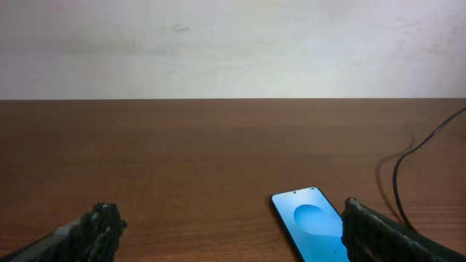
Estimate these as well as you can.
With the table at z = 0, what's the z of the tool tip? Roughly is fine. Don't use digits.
One hundred seventy millimetres.
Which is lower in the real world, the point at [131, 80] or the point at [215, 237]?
The point at [215, 237].
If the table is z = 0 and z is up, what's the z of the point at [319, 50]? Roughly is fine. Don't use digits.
One hundred twenty-eight millimetres.
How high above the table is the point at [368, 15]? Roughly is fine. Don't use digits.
Two hundred eight millimetres.
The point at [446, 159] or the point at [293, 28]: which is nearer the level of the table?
The point at [446, 159].
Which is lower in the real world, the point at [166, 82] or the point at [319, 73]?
The point at [166, 82].
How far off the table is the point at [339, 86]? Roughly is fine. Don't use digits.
Thirty-five millimetres.
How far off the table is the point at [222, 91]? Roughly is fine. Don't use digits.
Nineteen millimetres.
